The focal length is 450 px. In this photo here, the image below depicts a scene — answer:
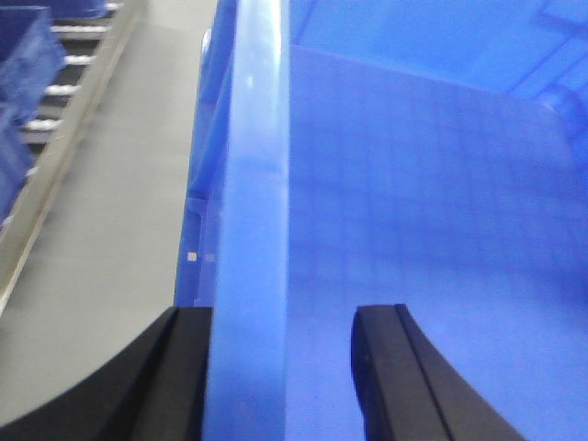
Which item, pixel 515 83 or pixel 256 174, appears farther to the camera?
pixel 515 83

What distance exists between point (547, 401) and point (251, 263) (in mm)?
266

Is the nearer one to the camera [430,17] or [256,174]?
[256,174]

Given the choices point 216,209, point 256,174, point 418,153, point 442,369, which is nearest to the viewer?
point 442,369

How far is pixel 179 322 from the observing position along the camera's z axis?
100 millimetres

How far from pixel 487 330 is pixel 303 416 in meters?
0.126

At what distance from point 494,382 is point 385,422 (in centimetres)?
24.4

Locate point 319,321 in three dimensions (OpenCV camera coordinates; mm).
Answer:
(22, 73, 277)

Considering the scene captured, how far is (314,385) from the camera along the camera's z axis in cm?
25.9

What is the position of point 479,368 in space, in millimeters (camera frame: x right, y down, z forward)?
(121, 104, 283)

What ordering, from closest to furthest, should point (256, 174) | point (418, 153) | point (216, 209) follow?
1. point (256, 174)
2. point (216, 209)
3. point (418, 153)

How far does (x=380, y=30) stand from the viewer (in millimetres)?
335

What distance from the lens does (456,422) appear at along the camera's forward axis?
0.071 meters

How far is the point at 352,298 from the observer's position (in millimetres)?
275

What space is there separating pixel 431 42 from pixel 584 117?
0.123 m

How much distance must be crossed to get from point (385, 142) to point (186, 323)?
25.5 cm

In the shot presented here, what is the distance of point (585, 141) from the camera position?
0.335 meters

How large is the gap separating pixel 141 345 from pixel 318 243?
209mm

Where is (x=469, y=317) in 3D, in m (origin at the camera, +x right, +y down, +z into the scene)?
(0.115, 0.072, 0.283)

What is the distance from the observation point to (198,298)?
244mm

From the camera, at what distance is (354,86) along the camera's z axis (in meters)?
0.327

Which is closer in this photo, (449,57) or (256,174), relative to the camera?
(256,174)

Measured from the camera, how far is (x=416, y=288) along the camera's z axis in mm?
263
